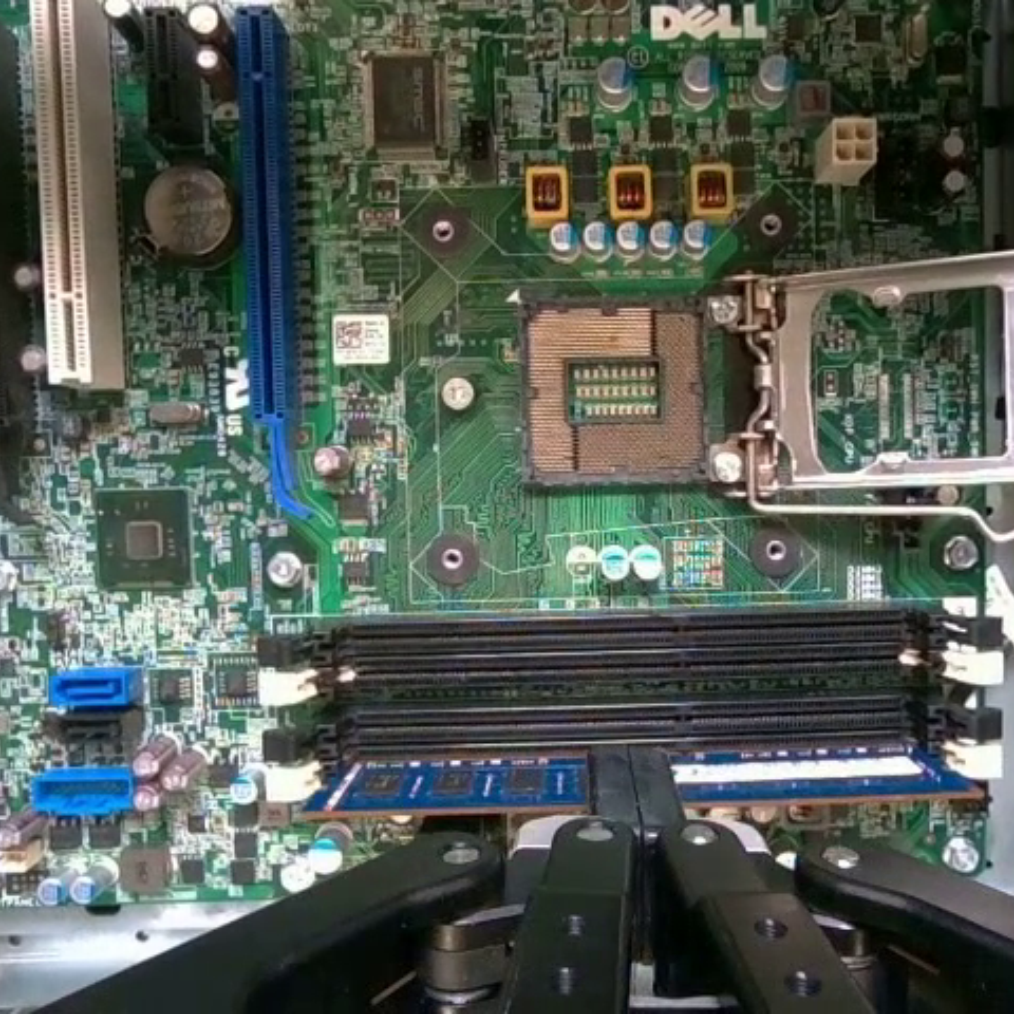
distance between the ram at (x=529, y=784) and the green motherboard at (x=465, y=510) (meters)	0.063
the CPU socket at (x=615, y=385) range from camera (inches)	7.6
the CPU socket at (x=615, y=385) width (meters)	0.040
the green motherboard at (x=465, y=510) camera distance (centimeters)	19.4
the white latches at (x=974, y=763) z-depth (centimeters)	18.0
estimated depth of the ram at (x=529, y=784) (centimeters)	17.7
